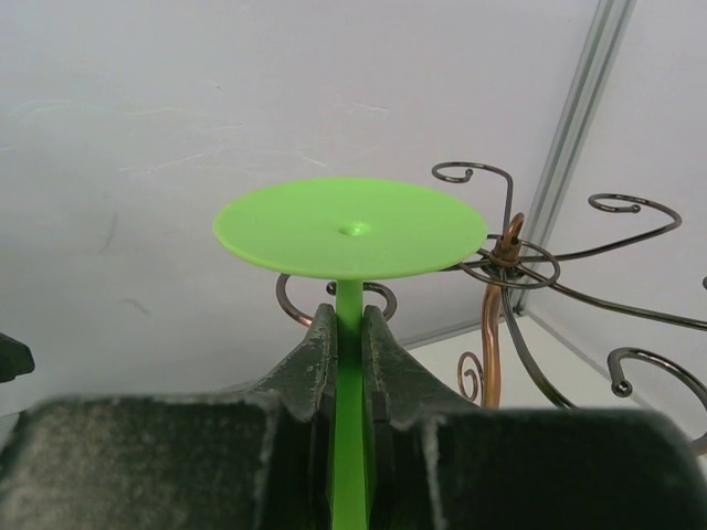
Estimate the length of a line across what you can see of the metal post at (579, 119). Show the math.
Real size ≈ 4.1 cm
Edges: (562, 113), (589, 123)
Size in pixels = √((589 - 562)² + (123 - 113)²) = 29 px
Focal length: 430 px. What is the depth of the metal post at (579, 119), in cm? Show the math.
Distance = focal length × real size / size in pixels = 430 × 4.1 / 29 = 60.8 cm
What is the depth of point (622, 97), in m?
0.573
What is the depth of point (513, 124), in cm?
60.3
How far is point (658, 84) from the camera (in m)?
0.531
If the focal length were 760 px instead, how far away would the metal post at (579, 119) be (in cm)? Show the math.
Distance = focal length × real size / size in pixels = 760 × 4.1 / 29 = 107.4 cm
